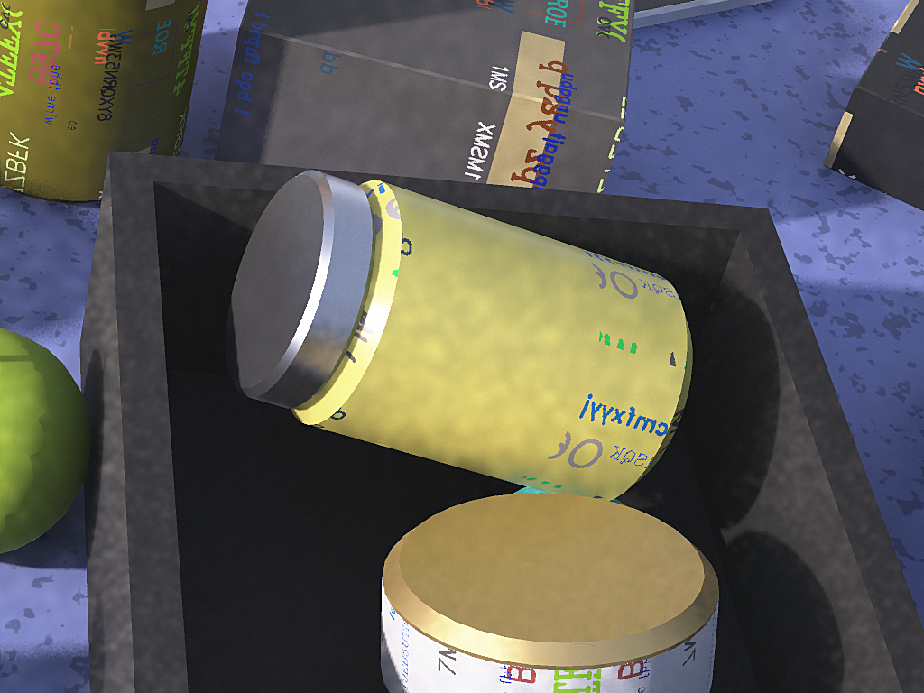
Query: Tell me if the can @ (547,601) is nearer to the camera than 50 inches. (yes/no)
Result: yes
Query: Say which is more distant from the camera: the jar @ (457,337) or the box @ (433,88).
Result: The box is more distant.
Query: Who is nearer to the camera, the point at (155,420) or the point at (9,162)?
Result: That's the point at (155,420).
